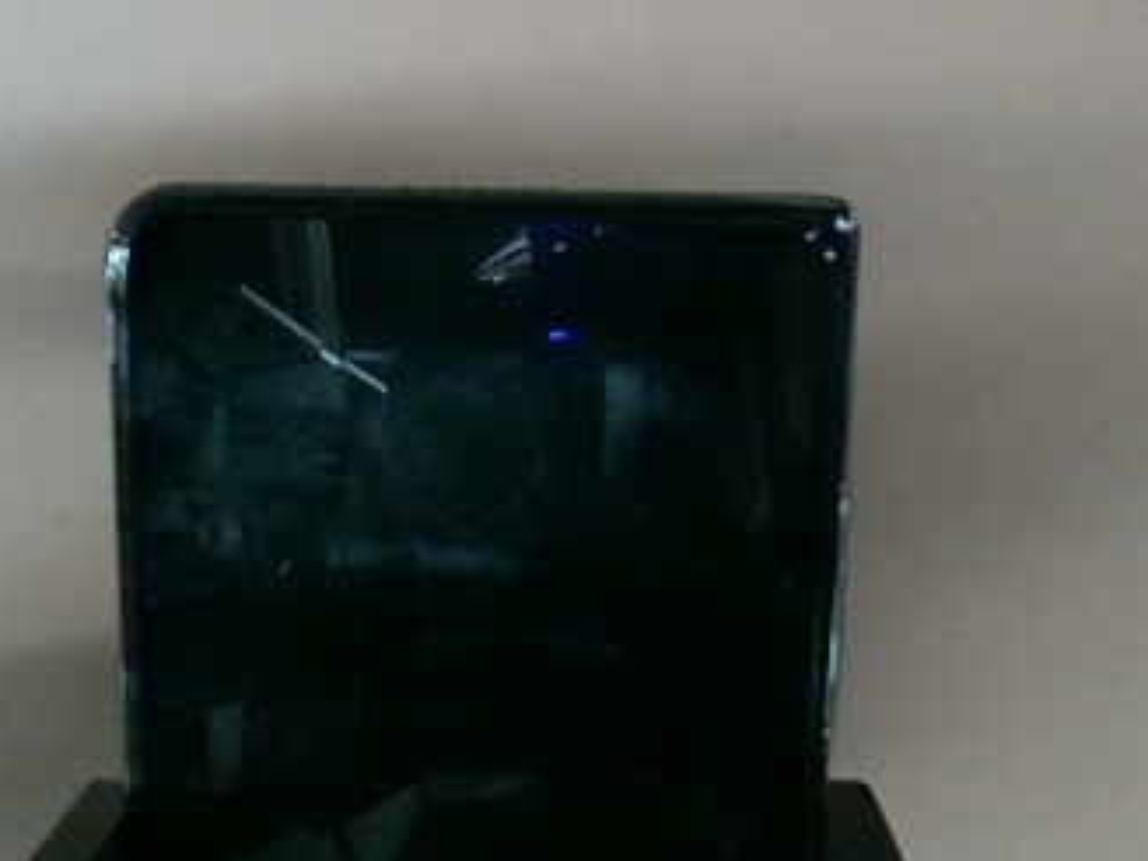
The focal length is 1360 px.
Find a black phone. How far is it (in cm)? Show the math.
Position in the image: (484, 463)
Edge pixels: (131, 666), (834, 666)
Size in the image = 834 - 131 = 703 px
Physical size ~ 7.3 cm
Depth = focal length * physical size / size in the image = 1360 * 7.3 / 703 = 14.1 cm
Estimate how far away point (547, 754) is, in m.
0.14
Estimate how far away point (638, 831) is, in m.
0.14
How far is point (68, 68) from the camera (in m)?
0.19
